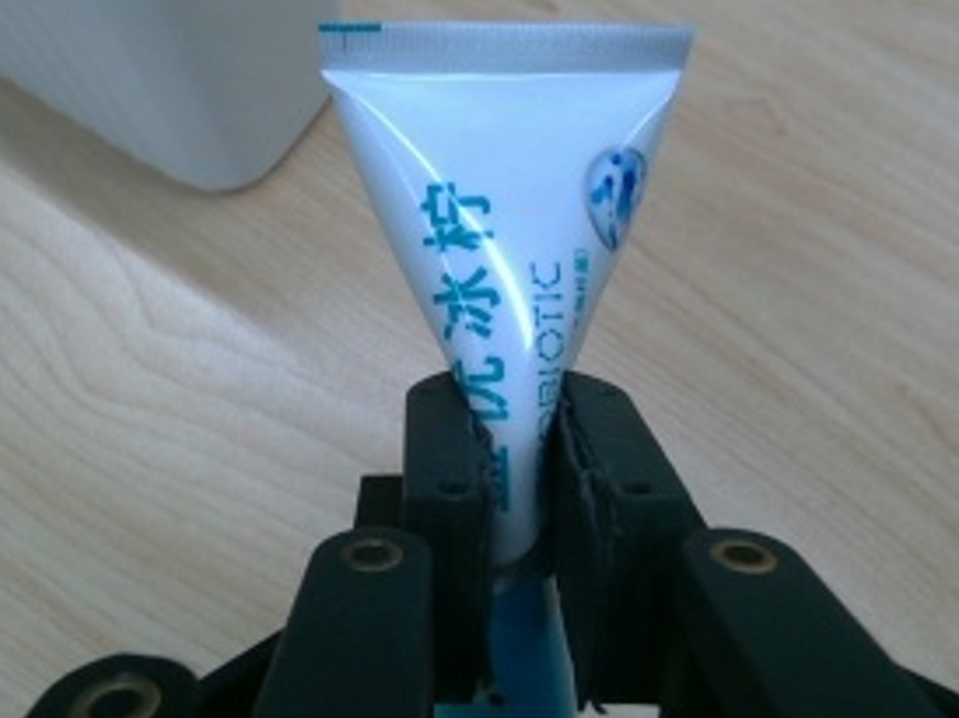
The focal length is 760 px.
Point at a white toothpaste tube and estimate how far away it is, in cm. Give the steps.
Position in the image: (502, 113)
Endpoints: (497, 569), (507, 26)
Apparent size = sqrt((507 - 497)^2 + (569 - 26)^2) = 543 px
Real size ≈ 6.2 cm
Distance from the camera = focal length * real size / apparent size = 760 * 6.2 / 543 = 8.7 cm
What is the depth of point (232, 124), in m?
0.197
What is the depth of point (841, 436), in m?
0.215
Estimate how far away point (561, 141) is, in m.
0.081
